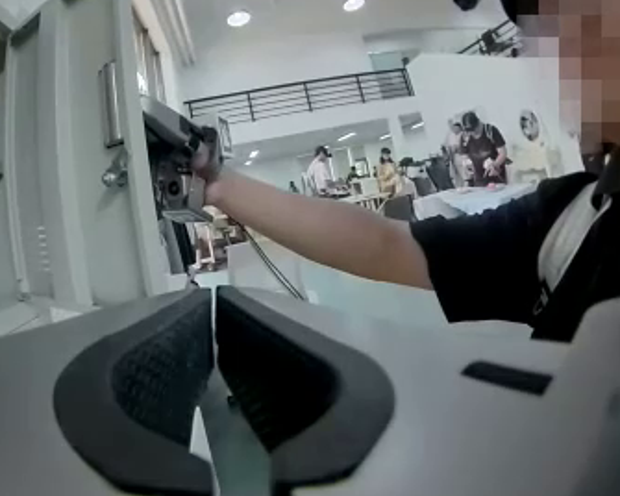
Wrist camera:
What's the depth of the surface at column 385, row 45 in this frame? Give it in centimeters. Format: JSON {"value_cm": 631}
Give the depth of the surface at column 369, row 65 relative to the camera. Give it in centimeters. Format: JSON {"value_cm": 641}
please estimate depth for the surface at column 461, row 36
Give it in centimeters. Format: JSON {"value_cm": 627}
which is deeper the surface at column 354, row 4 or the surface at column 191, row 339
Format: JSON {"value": "surface at column 354, row 4"}
